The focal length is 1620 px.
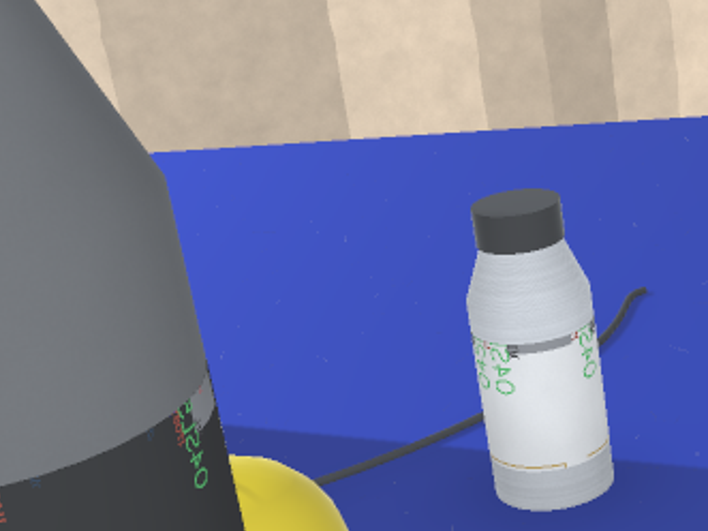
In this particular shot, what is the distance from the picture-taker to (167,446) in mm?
287

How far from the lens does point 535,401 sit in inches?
21.12

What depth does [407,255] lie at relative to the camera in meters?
0.845

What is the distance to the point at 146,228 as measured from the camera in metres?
0.282

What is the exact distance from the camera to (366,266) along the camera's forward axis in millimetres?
839

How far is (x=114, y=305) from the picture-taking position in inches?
10.84

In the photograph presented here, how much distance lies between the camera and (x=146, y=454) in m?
0.283

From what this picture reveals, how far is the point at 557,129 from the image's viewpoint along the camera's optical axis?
1.043 m

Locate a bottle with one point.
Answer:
(537, 356)

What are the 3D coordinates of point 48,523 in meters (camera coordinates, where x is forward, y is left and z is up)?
(0.275, 0.051, -0.043)
